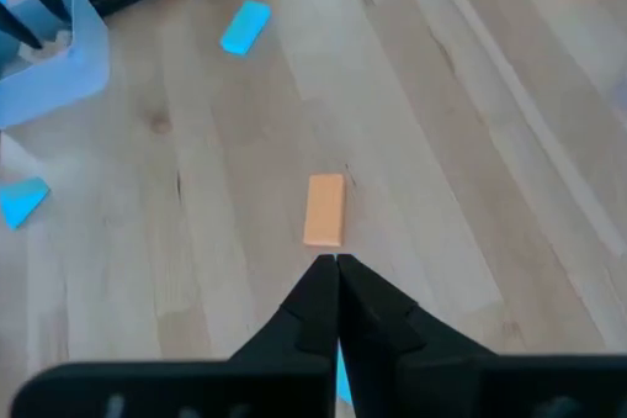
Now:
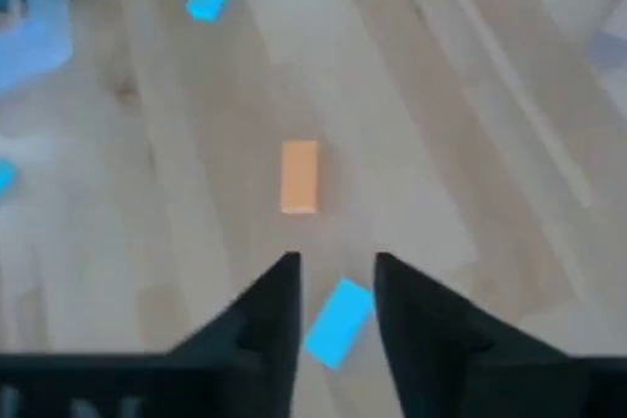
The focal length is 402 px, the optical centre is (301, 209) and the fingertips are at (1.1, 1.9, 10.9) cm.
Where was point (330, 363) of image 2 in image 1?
[347, 399]
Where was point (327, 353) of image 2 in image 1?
[343, 391]
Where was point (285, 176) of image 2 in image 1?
[310, 209]
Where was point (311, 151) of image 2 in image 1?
[336, 184]
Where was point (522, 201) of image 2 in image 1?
[548, 244]
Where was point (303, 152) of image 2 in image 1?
[329, 185]
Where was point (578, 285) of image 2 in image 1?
[608, 335]
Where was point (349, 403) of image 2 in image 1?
out of view
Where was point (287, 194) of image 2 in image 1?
[311, 226]
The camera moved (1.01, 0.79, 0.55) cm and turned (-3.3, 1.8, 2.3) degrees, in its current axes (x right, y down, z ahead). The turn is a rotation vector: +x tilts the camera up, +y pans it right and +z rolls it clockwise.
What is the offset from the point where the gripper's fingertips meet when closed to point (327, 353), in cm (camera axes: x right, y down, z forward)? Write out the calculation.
In image 1: (343, 391)
Lens distortion: small, but the parallax is too slight for a reliable depth
Depth by eye ~ 29.5 cm
Right of the camera = (x - centre x) * depth / focal length = (327 - 301) * 29.5 / 402 = 1.9 cm
Down from the camera = (y - centre y) * depth / focal length = (353 - 209) * 29.5 / 402 = 10.6 cm
From the fingertips = (right, down, depth) - fingertips = (1.9, 10.6, 29.5) - (1.1, 1.9, 10.9) = (0.8, 8.7, 18.6) cm
Between the fingers? no
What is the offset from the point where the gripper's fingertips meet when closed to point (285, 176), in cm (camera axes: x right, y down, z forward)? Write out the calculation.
In image 1: (310, 209)
Lens distortion: small
With the camera's turn undone = (310, 209) rotated by (3.3, -1.8, -2.3) degrees = (297, 186)
Parallax in x = 297 - 285 = 12 px
Pixels from centre = 297 - 301 = -4 px
Depth = (focal length * move right - pixels from centre * move ahead) / parallax = (402 * 1.01 - (-4) * 0.55) / 12 = (406.02 - (-2.2)) / 12 = 408.22 / 12 = 34.0 cm
Right of the camera = (x - centre x) * depth / focal length = (285 - 301) * 34.0 / 402 = -1.4 cm
Down from the camera = (y - centre y) * depth / focal length = (176 - 209) * 34.0 / 402 = -2.8 cm
From the fingertips = (right, down, depth) - fingertips = (-1.4, -2.8, 34.0) - (1.1, 1.9, 10.9) = (-2.5, -4.7, 23.1) cm
Between the fingers? no
